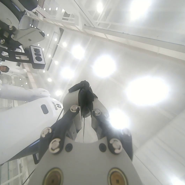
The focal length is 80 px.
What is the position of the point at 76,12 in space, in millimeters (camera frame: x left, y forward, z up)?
(923, 4338, 4553)

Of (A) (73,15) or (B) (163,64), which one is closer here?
(B) (163,64)

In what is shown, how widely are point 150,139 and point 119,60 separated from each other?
3742 millimetres

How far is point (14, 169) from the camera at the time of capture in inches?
94.63

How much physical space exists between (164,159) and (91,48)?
20.109ft

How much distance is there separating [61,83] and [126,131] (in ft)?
19.475

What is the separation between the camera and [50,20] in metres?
5.058

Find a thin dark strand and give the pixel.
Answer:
(84,126)

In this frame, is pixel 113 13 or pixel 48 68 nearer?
pixel 113 13

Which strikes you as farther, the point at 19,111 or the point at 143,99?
the point at 143,99

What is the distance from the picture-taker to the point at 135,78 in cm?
364.9

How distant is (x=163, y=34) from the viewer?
9.560 ft

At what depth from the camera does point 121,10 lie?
350.9cm

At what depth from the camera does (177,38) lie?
108.26 inches

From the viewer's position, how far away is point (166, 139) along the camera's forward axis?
10.741 feet

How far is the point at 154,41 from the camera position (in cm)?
310.7

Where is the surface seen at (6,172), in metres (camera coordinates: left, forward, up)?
(2.606, 2.232, -2.418)

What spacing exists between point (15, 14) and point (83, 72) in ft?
16.166
